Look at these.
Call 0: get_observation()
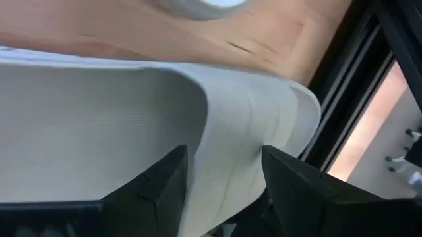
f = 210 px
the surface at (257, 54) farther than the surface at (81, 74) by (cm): 4.2
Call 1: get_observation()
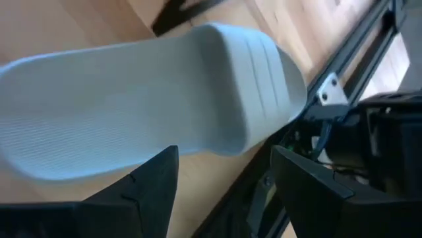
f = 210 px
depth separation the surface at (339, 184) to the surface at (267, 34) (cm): 18.2
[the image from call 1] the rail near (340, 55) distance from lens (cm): 31.1
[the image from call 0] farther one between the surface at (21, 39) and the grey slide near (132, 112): grey slide near (132, 112)
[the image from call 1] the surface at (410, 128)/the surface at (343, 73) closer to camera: surface at (410, 128)
